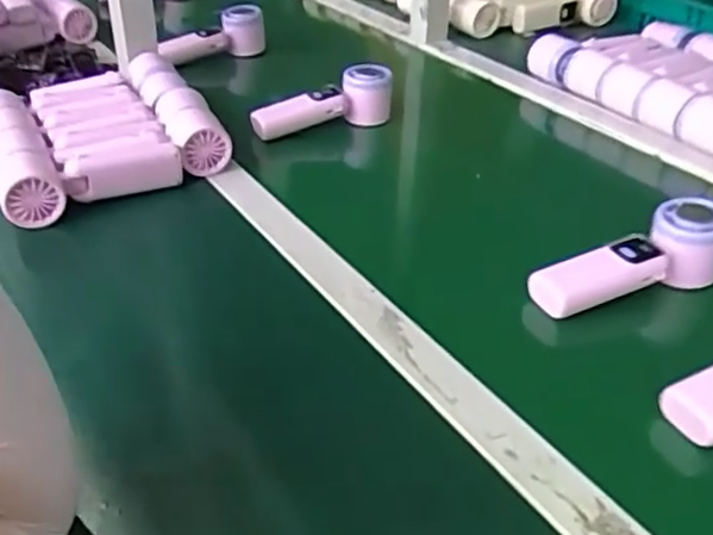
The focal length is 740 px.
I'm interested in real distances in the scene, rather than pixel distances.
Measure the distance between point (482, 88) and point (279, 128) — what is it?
36.5 centimetres

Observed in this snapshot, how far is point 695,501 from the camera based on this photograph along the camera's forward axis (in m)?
0.478

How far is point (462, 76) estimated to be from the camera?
1.099 m

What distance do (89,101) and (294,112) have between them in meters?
0.227

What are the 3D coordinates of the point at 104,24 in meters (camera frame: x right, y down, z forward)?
(-0.460, -0.441, 1.337)

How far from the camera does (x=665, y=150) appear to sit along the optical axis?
839 mm

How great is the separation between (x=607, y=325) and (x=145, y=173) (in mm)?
430

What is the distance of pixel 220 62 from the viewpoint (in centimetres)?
111.3

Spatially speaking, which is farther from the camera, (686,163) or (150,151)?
(686,163)

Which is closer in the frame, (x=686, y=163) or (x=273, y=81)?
(x=686, y=163)

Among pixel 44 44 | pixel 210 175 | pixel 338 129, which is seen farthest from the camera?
pixel 44 44

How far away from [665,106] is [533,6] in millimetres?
415

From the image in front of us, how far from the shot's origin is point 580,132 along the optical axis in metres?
0.941

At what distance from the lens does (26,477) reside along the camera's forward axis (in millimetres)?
331

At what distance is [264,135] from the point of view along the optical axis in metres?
0.857

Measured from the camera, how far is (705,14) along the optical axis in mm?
1133

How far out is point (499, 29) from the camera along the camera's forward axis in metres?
1.158

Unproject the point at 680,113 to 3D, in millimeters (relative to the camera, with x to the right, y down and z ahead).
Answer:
(354, -168, 835)

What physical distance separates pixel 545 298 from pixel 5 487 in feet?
1.350

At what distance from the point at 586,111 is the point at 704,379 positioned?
513 millimetres

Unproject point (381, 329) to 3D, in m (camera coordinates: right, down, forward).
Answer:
(0.018, 0.046, 0.546)

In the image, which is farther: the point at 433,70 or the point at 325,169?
the point at 433,70

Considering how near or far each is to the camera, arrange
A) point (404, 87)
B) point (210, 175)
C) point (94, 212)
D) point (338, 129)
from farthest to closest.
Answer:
point (404, 87) > point (338, 129) > point (210, 175) > point (94, 212)
